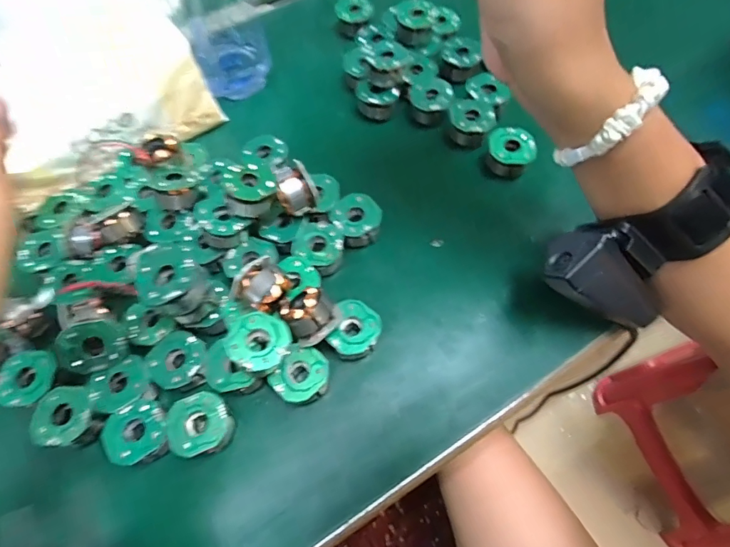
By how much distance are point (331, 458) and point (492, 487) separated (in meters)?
0.28

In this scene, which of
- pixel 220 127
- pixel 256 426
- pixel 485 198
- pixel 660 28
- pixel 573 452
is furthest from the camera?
pixel 573 452

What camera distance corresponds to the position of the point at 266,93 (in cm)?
38.0

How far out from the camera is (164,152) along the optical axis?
0.30 meters

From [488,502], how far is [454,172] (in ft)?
1.09

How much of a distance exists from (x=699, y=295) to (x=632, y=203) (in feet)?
0.23

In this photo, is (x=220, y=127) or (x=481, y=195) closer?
(x=481, y=195)

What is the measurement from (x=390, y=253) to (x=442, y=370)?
8.6 centimetres

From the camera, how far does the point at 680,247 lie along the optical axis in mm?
222

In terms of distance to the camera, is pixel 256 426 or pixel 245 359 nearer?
pixel 245 359

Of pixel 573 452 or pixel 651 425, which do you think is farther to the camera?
pixel 573 452

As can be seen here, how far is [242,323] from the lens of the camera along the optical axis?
237mm

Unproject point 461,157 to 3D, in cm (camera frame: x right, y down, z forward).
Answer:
(7.3, -8.8, 33.7)

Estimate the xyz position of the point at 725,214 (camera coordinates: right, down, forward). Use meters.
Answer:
(0.171, -0.028, 0.212)

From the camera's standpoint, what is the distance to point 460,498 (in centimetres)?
47.1

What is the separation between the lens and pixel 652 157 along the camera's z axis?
0.20 m

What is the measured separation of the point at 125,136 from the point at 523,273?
0.30m

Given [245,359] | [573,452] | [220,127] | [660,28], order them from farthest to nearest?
1. [573,452]
2. [660,28]
3. [220,127]
4. [245,359]

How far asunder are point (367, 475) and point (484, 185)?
8.35 inches

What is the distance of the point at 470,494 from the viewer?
46.3 centimetres

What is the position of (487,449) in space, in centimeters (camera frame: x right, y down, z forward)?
(12.8, 18.3, 46.6)

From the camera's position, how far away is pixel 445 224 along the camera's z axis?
31.6cm

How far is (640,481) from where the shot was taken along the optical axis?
910 millimetres
